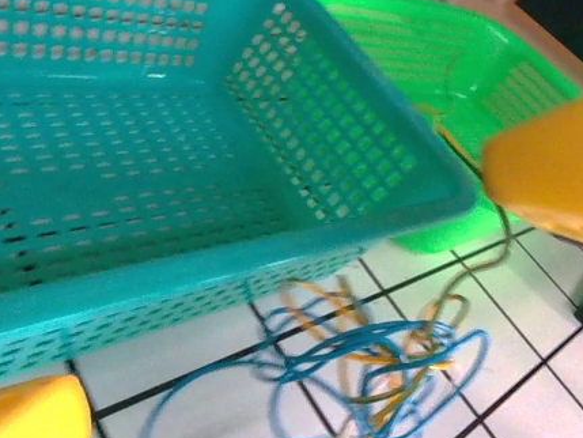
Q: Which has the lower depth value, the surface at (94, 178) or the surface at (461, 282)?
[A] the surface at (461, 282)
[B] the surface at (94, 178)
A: [B] the surface at (94, 178)
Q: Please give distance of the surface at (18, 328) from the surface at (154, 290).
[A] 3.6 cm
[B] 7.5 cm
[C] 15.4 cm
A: [A] 3.6 cm
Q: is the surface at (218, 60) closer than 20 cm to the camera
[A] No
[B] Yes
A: [A] No
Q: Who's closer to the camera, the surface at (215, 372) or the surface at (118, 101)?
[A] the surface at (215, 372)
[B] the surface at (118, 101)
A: [A] the surface at (215, 372)
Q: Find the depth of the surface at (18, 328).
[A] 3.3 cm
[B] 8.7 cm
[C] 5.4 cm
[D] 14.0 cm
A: [D] 14.0 cm
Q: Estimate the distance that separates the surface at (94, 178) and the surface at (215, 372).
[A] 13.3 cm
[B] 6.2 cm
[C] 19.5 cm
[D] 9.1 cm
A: [A] 13.3 cm
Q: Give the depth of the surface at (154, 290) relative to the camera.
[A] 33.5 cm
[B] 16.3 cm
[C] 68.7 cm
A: [B] 16.3 cm
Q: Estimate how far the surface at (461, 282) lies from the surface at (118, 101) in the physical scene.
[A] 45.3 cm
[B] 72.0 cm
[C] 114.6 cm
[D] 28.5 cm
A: [D] 28.5 cm
